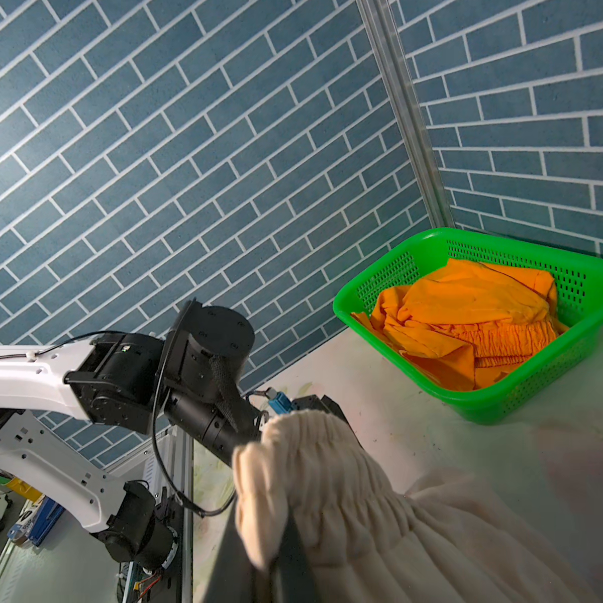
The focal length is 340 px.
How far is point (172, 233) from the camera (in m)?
0.686
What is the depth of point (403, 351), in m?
0.534
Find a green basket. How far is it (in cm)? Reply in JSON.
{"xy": [592, 281], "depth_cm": 42.6}
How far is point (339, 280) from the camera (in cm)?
78.3
